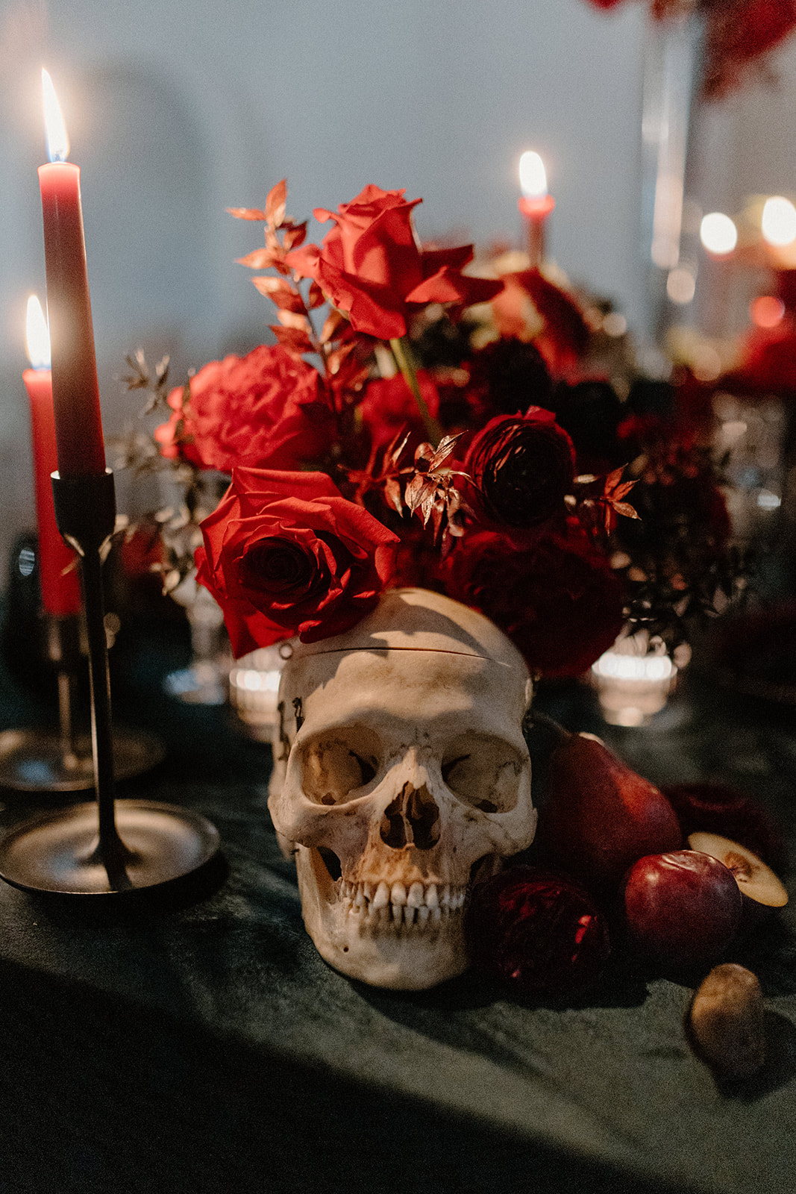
Prompt: Looking at this photo, what's the depth of the candlestick stem at pixel [92, 541], in mm? Digits only.
Response: 597

Prompt: How wide must the gripper open to fit around the human skull, in mm? Digits only.
Response: 122

Prompt: how wide is the red taper candle at pixel [71, 307], more than 7.3 mm? True or false?
Response: True.

Prompt: I need the length of the human skull. Measure in mm. Digits only.
Response: 187

